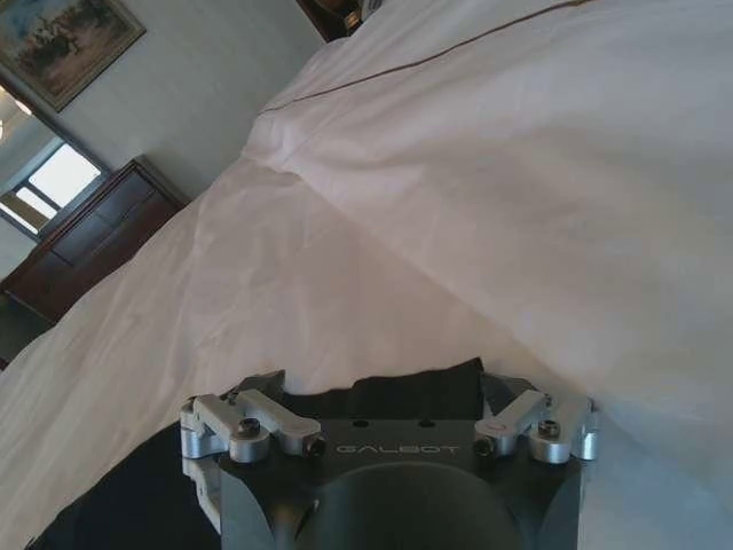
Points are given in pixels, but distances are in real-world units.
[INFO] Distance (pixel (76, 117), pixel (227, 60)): 4 ft
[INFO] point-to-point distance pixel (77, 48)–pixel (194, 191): 4 ft
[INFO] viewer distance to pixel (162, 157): 11 ft
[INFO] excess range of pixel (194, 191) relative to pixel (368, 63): 9 ft
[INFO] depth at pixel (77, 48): 9 ft
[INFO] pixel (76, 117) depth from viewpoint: 10 ft
